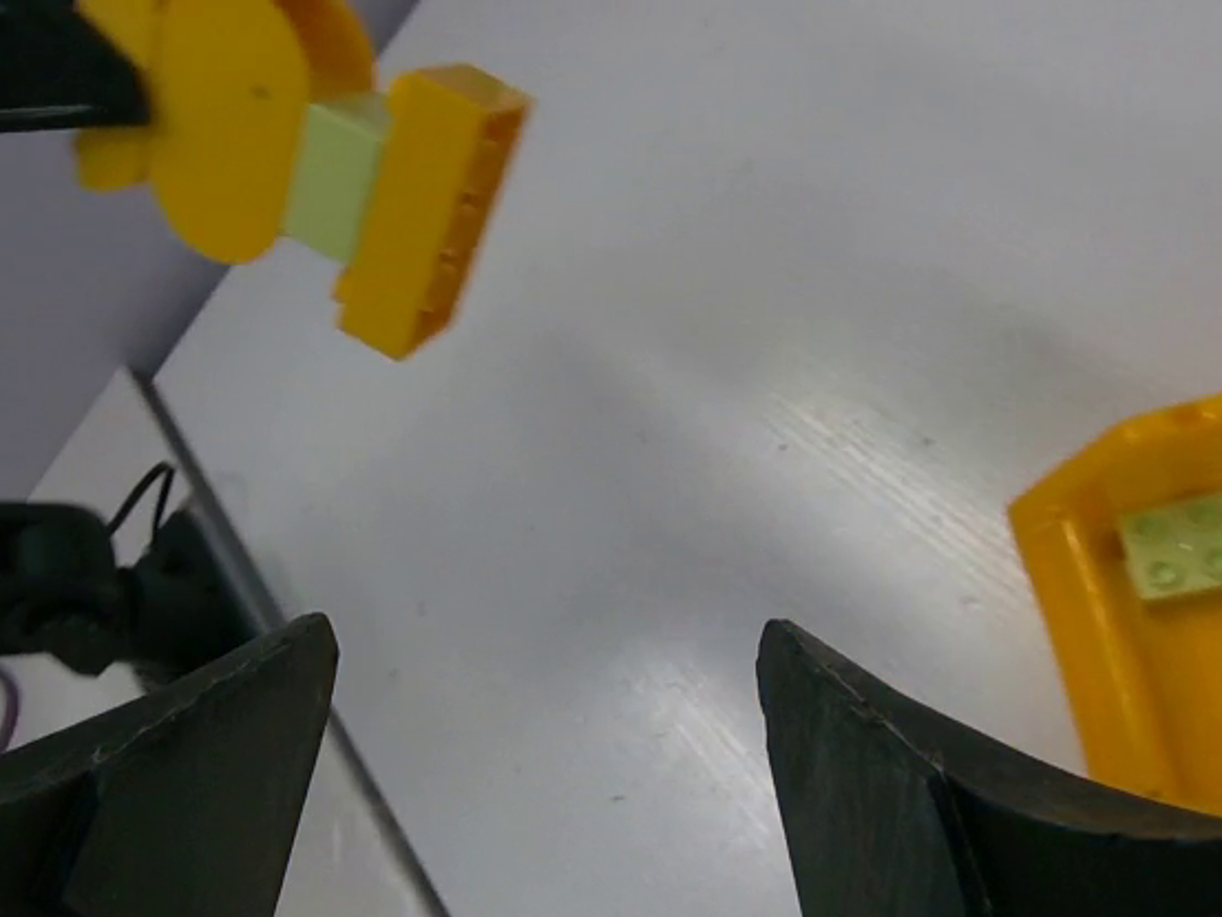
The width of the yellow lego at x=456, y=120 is 2.7 cm.
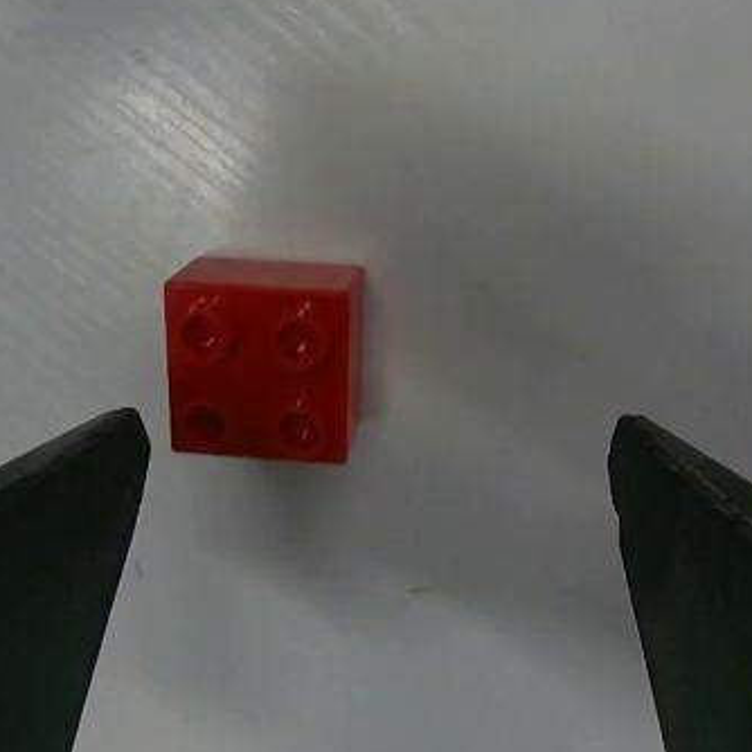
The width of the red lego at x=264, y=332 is 3.3 cm.
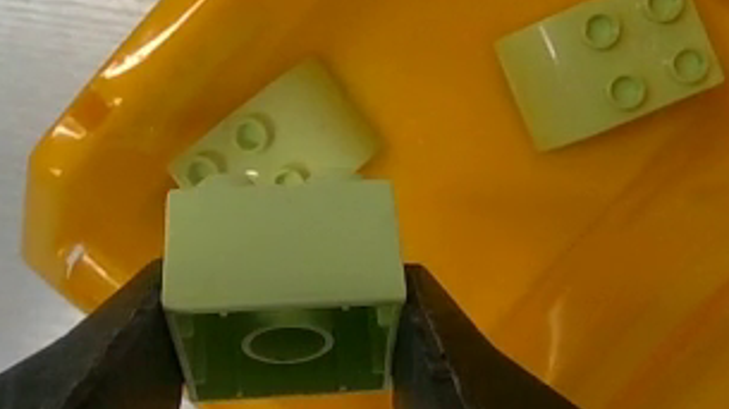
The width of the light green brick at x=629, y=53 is 2.9 cm.
